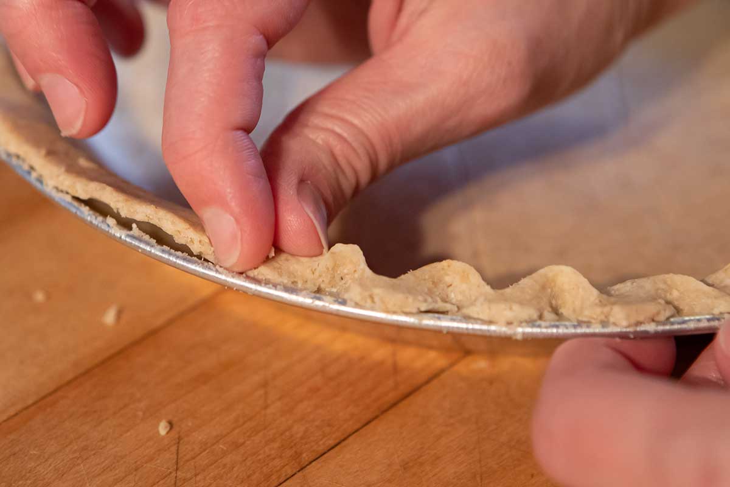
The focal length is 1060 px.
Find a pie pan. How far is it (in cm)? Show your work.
Pixel: (342, 307)
Edge pixels: (0, 154), (715, 328)
Apparent span = √((715 − 0)² + (328 − 154)²) = 736 px
Actual span ≈ 17.5 cm
Depth = focal length × actual span / apparent span = 1060 × 17.5 / 736 = 25.2 cm
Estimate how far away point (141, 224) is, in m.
0.278
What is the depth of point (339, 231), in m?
0.330
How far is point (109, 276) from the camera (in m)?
0.324
